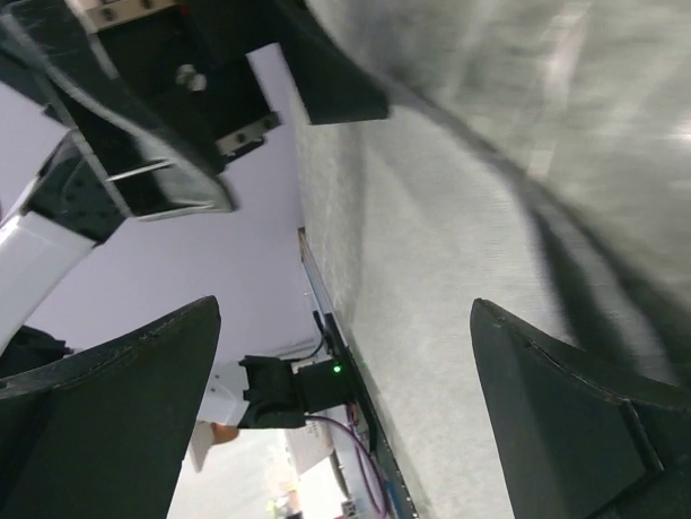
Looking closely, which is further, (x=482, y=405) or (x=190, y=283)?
(x=190, y=283)

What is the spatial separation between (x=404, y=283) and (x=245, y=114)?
0.490ft

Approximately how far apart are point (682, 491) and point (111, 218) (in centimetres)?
34.5

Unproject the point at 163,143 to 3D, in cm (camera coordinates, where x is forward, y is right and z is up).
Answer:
(18.3, -7.5, 4.8)

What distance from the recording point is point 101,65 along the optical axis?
19.3 centimetres

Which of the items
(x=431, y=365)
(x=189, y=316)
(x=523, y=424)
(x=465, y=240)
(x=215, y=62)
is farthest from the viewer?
(x=431, y=365)

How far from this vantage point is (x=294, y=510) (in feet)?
8.243

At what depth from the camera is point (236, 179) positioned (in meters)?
0.699

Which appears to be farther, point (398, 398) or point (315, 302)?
point (315, 302)

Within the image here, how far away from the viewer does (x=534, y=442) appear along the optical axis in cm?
9.6

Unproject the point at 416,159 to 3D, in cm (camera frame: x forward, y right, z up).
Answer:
(24.1, 3.9, 5.4)

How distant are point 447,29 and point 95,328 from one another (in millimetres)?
811

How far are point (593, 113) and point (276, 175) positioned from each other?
627 mm

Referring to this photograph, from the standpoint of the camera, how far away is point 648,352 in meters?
0.118

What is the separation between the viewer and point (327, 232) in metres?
0.548

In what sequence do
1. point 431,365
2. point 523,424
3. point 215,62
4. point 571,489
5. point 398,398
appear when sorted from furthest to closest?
point 398,398 > point 431,365 > point 215,62 > point 523,424 > point 571,489

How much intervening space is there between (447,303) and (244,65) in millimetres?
183

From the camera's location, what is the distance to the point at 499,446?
0.395ft

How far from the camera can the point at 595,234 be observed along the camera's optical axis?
0.128 m

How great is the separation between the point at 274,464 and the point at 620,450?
9.439 feet

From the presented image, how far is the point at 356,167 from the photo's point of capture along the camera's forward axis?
0.361 meters

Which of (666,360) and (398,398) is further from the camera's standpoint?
(398,398)

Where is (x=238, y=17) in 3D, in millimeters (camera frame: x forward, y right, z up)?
(243, -59, 133)
